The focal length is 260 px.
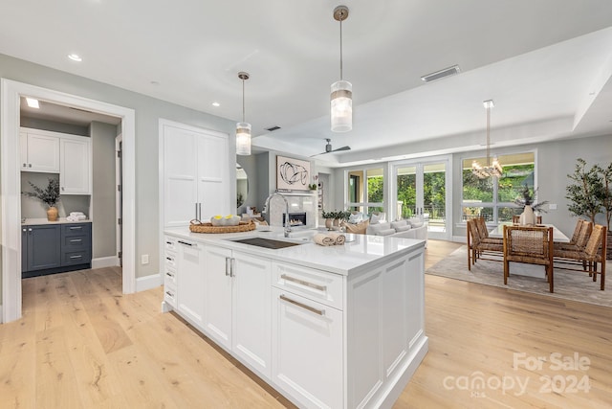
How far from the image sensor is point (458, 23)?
79.4 inches

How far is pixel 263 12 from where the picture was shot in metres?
1.95

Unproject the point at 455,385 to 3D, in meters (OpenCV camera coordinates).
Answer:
(0.94, 1.13, 1.61)

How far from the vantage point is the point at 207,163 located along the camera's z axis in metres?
4.08

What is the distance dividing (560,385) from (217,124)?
4.70m

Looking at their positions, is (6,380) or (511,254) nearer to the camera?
(6,380)

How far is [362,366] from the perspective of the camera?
1235mm

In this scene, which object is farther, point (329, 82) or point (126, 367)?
point (329, 82)

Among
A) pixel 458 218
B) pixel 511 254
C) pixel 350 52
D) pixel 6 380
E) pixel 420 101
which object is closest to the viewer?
pixel 6 380

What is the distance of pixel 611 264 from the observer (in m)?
4.45

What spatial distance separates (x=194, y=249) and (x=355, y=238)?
1.34 meters

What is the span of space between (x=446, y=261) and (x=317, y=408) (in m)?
4.29

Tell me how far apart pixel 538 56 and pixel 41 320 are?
5.92 m

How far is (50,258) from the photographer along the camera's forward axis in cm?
404

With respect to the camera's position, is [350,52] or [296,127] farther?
[296,127]

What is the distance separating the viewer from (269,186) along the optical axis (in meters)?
7.20

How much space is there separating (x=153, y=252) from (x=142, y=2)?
281 cm

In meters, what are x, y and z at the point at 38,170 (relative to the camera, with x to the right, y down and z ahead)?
(-4.34, -0.56, 4.16)

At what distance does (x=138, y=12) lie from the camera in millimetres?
1949

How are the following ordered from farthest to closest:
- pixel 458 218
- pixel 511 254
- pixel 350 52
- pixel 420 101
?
pixel 458 218 > pixel 420 101 > pixel 511 254 > pixel 350 52

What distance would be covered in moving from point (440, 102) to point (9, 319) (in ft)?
20.1

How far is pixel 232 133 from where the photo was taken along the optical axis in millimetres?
4414

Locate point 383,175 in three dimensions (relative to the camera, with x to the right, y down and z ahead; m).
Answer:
(2.73, -1.00, 8.96)
